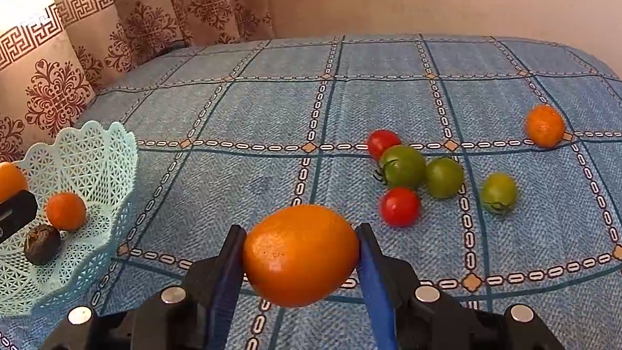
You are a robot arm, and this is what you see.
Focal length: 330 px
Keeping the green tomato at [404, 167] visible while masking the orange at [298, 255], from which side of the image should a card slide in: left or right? left
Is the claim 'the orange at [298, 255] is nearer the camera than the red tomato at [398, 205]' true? yes
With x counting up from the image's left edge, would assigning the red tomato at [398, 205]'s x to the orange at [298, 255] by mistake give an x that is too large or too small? too large
